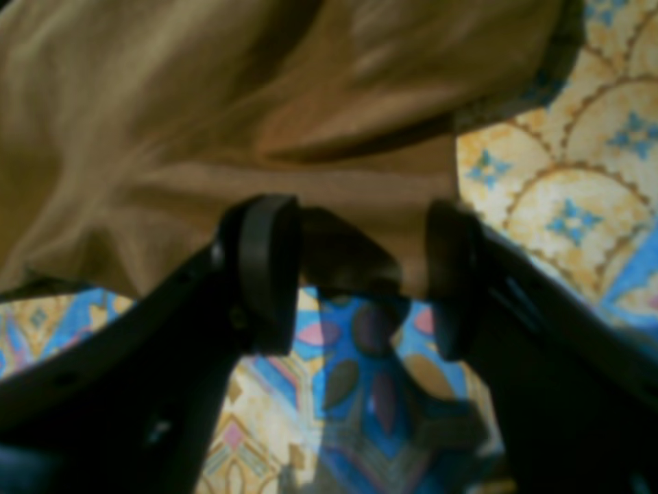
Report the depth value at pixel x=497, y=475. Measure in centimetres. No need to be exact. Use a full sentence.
Measured from the camera, pixel x=497, y=475 is 10cm away.

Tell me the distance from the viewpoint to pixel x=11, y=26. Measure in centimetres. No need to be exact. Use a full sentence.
In this image, the depth of pixel x=11, y=26 is roughly 17cm.

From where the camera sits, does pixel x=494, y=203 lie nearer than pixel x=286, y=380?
yes

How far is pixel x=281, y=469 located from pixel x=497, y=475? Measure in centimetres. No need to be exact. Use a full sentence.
As the crow flies, pixel x=281, y=469 to pixel x=497, y=475 is 7cm.

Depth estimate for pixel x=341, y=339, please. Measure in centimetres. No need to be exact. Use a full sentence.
From where the picture was taken, pixel x=341, y=339 is about 12cm away.

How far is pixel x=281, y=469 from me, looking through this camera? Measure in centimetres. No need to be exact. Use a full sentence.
Pixel x=281, y=469 appears at a camera distance of 13cm.

